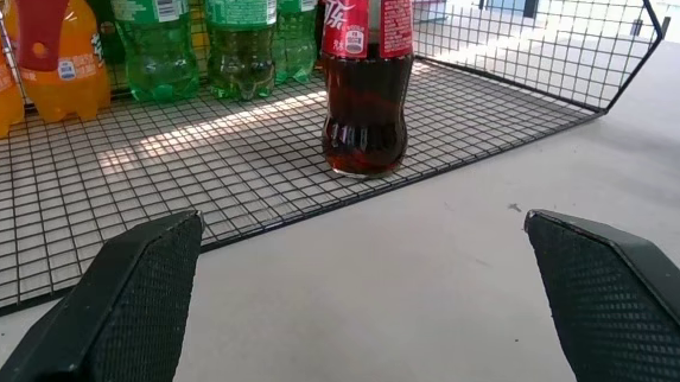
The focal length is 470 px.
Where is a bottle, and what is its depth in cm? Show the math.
Location: (367, 46)
Edge pixels: (323, 42), (412, 42)
Apparent size = 412 - 323 = 89 px
Real size ~ 5.4 cm
Distance from the camera = focal length * real size / apparent size = 470 * 5.4 / 89 = 28.5 cm
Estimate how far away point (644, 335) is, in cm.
6.6
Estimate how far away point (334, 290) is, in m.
0.206
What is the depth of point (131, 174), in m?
0.297
